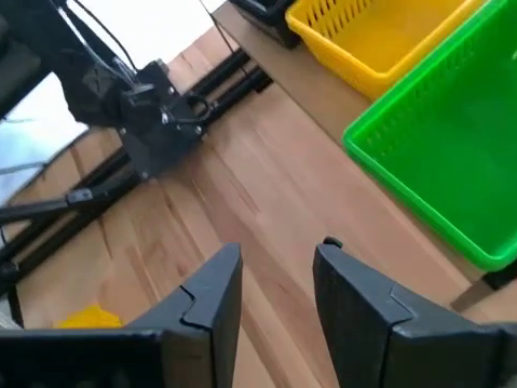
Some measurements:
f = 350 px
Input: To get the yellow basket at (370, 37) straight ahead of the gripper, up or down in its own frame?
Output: up
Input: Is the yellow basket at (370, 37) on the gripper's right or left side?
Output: right
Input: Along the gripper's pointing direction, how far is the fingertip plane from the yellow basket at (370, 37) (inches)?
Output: 10.2
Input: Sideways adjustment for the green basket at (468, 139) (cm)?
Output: 14.9 to the right
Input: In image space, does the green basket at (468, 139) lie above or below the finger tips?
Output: above
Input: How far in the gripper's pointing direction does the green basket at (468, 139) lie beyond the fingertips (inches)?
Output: 6.1
